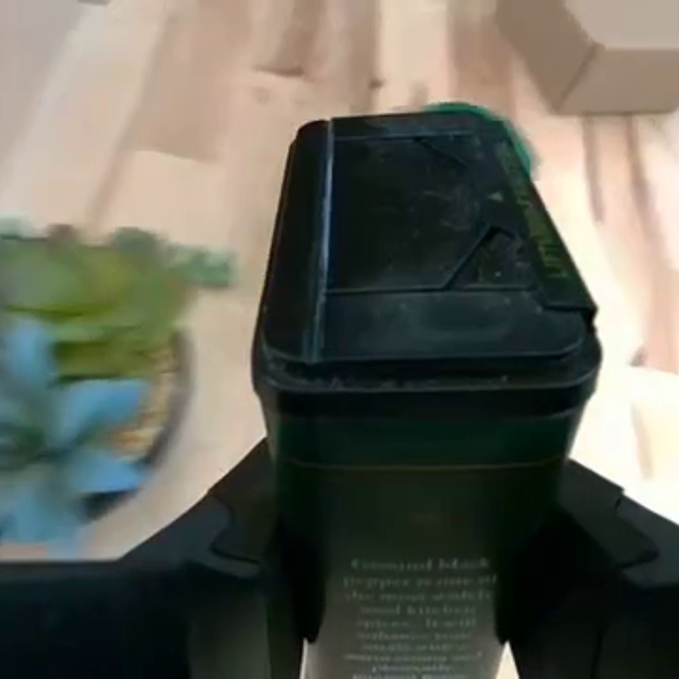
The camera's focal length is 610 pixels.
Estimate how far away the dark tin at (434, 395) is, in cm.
5.5
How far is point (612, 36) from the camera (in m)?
0.37
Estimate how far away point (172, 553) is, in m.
0.06
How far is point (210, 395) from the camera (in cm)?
26.3
